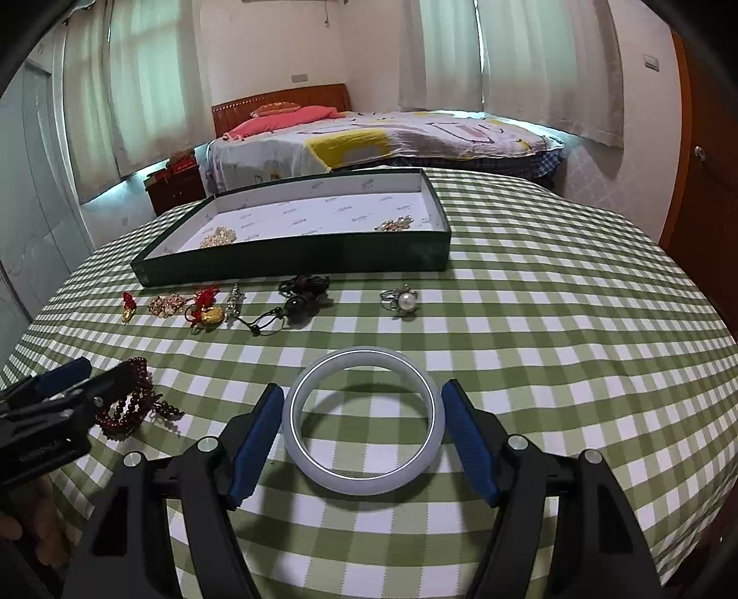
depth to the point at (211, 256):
22.4 cm
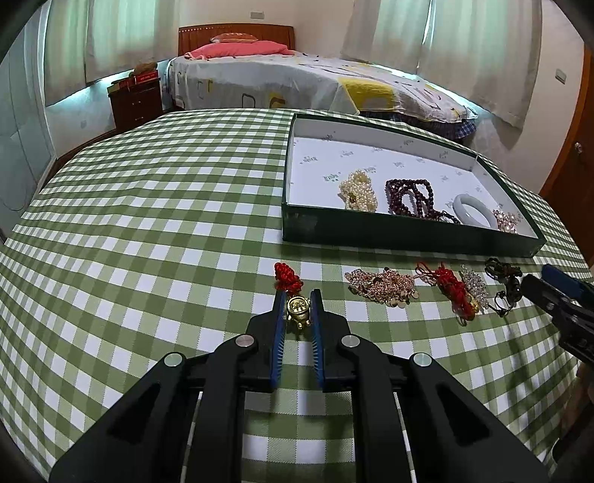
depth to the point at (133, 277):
13.8 cm
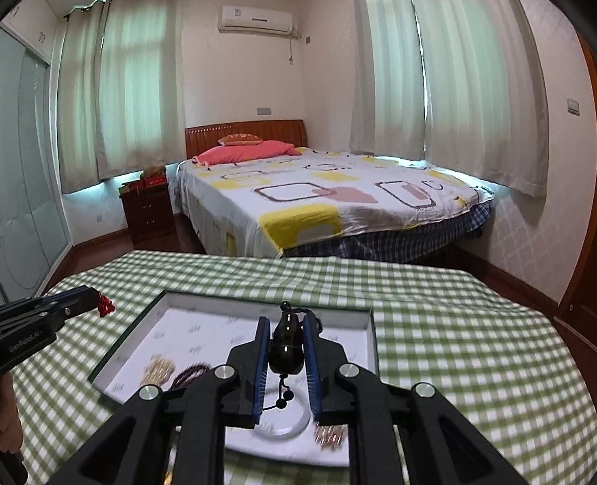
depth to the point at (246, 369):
7.4 cm
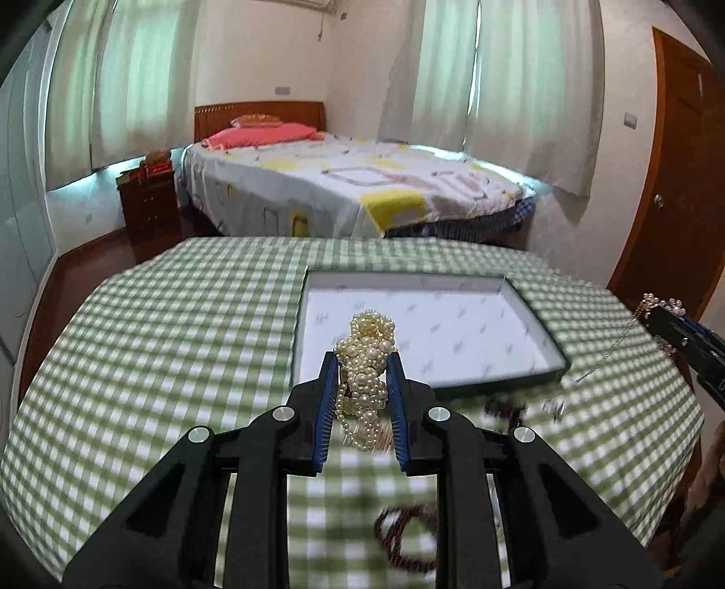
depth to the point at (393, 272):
42.3 cm
